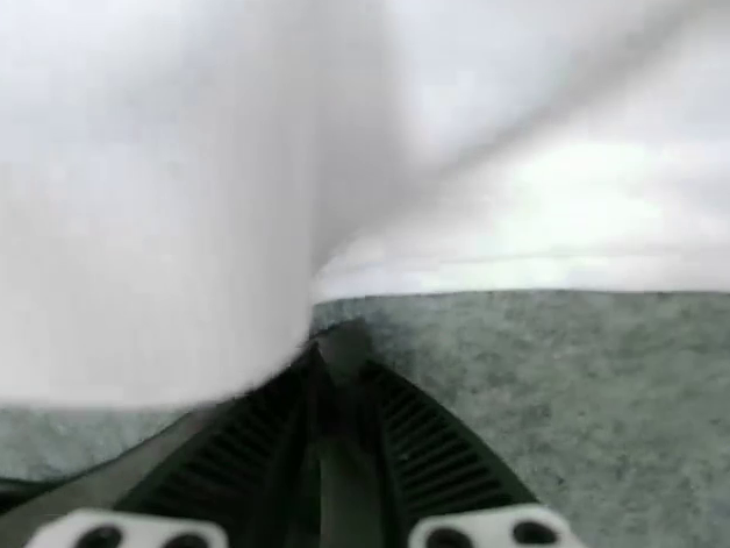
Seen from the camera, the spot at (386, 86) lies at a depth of 90 mm.
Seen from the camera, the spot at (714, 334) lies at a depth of 110 mm.
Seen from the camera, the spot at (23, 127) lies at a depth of 101 mm.
